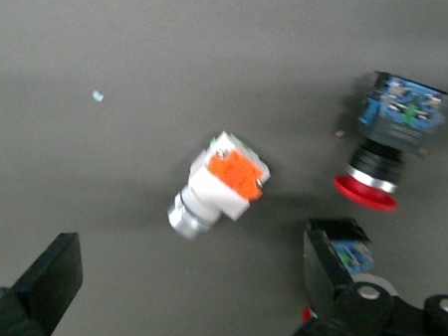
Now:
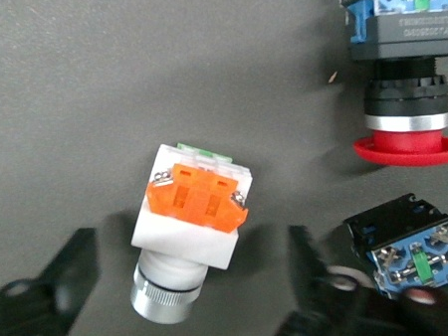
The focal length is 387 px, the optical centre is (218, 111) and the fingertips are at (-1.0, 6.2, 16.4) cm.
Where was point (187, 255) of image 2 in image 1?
[216, 202]
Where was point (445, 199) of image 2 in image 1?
[371, 230]
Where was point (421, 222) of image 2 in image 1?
[353, 237]
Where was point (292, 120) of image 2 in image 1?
[304, 148]
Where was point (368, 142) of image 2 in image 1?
[343, 180]
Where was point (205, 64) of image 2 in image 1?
[267, 93]
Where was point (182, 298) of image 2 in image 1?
[200, 226]
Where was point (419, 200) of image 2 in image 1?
[357, 225]
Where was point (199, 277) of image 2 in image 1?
[214, 218]
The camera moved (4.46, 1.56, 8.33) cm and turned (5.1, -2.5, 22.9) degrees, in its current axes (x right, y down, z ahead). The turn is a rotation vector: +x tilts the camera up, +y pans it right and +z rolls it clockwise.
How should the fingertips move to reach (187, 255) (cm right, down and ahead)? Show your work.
In image 1: (216, 202)
Lens distortion: small
Without the rotation = (216, 202) rotated by (-5.1, 2.5, -22.9) degrees = (276, 229)
Parallax in x = 276 - 187 = 89 px
Pixels from centre = 276 - 218 = 58 px
Depth = (focal length * move right - pixels from centre * move ahead) / parallax = (387 * 4.46 - 58 * 8.33) / 89 = (1726.02 - 483.14) / 89 = 1242.88 / 89 = 14.0 cm
Right of the camera = (x - centre x) * depth / focal length = (187 - 218) * 14.0 / 387 = -1.1 cm
Down from the camera = (y - centre y) * depth / focal length = (255 - 111) * 14.0 / 387 = 5.2 cm
From the fingertips = (right, down, depth) - fingertips = (-1.1, 5.2, 14.0) - (-1.0, 6.2, 16.4) = (-0.1, -1.0, -2.4) cm
Between the fingers? maybe
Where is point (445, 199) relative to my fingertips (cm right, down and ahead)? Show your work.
In image 1: (371, 230)
Lens distortion: small
Without the rotation = (371, 230) rotated by (-5.1, 2.5, -22.9) degrees = (438, 194)
Parallax in x = 438 - 445 = -7 px, too small to triangulate
Depth ≈ 17.2 cm
Right of the camera = (x - centre x) * depth / focal length = (445 - 218) * 17.2 / 387 = 10.1 cm
Down from the camera = (y - centre y) * depth / focal length = (199 - 111) * 17.2 / 387 = 3.9 cm
From the fingertips = (right, down, depth) - fingertips = (10.1, 3.9, 17.2) - (-1.0, 6.2, 16.4) = (11.1, -2.3, 0.8) cm
Between the fingers? no
